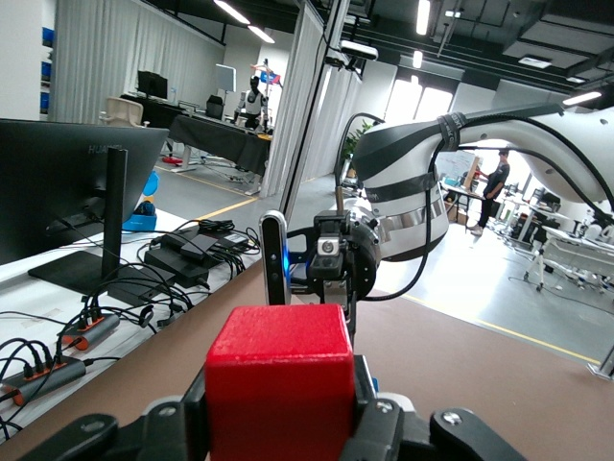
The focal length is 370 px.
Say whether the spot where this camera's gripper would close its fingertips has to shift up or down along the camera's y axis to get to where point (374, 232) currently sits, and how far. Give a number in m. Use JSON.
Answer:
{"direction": "up", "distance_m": 0.065}

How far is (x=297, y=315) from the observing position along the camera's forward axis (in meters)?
0.155

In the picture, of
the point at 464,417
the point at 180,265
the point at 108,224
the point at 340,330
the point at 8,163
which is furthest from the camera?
the point at 180,265

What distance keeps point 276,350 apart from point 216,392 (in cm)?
2.4

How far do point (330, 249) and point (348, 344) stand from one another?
274 millimetres

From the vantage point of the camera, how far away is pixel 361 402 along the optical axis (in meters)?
0.123

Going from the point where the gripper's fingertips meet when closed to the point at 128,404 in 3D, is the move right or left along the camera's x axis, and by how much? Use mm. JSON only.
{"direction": "left", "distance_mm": 297}

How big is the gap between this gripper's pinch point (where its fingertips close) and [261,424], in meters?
0.040

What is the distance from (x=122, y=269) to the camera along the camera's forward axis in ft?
3.298

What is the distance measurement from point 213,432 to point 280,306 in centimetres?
5.6

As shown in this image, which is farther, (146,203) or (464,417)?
(146,203)

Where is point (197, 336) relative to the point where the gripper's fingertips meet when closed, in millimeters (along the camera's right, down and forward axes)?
(-246, 169, 679)

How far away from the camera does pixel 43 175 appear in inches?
29.27

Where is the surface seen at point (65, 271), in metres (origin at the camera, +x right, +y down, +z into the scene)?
(-0.624, 0.094, 0.942)

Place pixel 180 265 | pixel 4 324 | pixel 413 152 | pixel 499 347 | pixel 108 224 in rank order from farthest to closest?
pixel 499 347
pixel 180 265
pixel 108 224
pixel 4 324
pixel 413 152

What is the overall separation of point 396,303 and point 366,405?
125.2 centimetres

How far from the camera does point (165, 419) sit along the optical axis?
0.111m

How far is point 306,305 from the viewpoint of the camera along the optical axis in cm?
16.5

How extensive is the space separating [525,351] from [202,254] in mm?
1085

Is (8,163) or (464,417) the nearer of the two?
(464,417)

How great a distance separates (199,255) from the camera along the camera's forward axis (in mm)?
1099

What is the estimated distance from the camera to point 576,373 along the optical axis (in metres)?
1.164

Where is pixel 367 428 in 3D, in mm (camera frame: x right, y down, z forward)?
(16, 54, 103)

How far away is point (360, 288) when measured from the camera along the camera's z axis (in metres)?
0.441

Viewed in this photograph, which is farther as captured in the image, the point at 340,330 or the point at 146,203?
the point at 146,203

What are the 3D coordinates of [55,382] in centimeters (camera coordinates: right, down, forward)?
(-42.3, 24.6, 61.2)

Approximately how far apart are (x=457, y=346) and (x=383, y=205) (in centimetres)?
82.1
